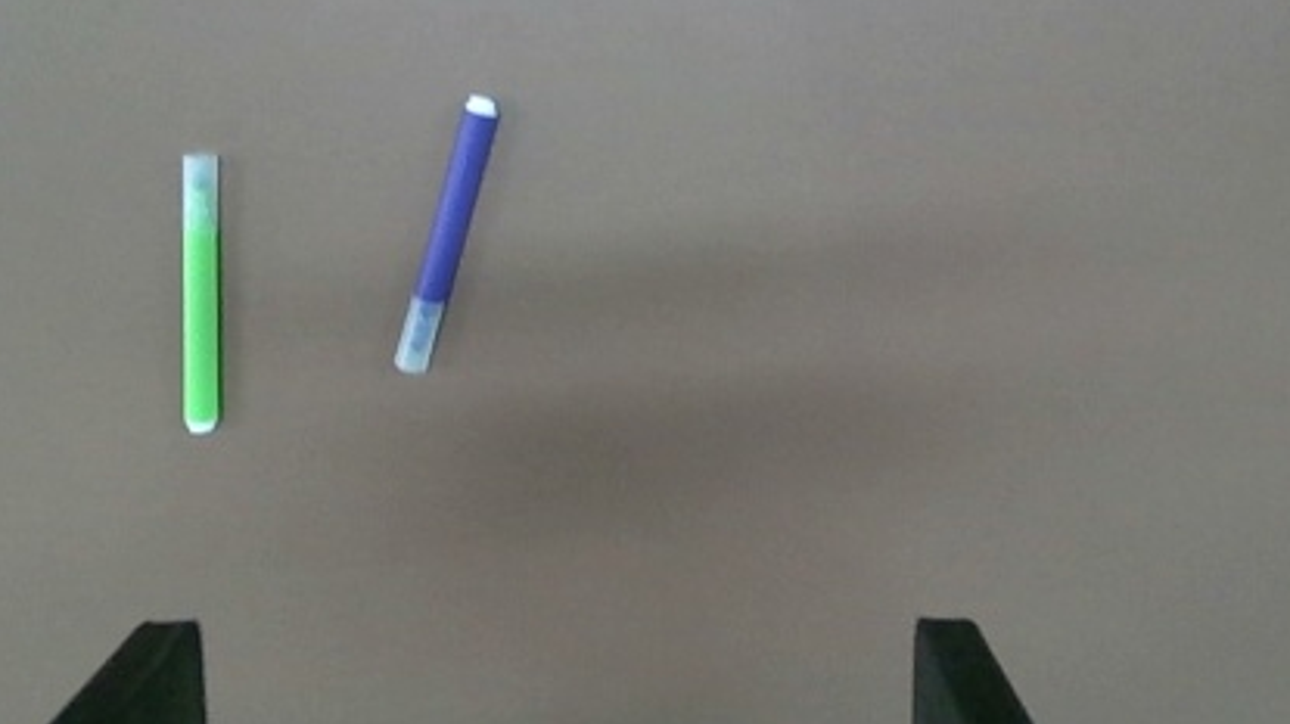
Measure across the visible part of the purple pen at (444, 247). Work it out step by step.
Physical size: about 13.4 cm
Endpoints: (411, 370), (485, 97)
Apparent size = sqrt((485 - 411)^2 + (370 - 97)^2) = 283 px
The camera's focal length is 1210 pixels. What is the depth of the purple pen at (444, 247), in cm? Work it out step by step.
Distance from the camera = focal length * physical size / apparent size = 1210 * 13.4 / 283 = 57.3 cm
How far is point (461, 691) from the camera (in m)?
0.597
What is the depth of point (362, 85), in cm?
54.8
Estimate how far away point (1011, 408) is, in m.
0.570
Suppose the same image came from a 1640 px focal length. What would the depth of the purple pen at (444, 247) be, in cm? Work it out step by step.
Distance from the camera = focal length * physical size / apparent size = 1640 * 13.4 / 283 = 77.7 cm
